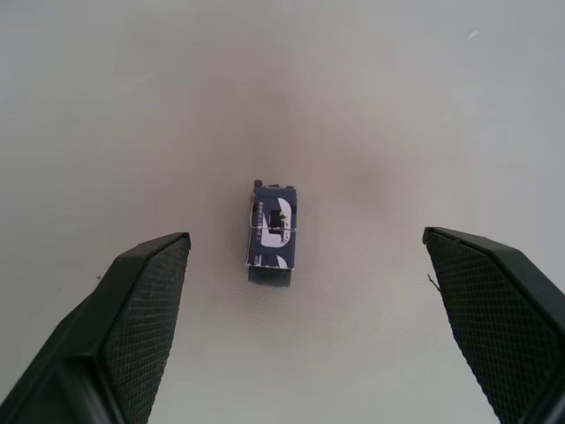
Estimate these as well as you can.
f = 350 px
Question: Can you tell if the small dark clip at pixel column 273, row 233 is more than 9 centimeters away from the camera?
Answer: yes

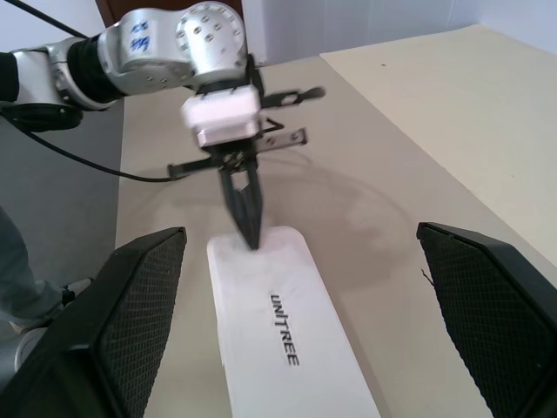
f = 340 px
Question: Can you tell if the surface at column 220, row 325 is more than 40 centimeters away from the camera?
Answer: no

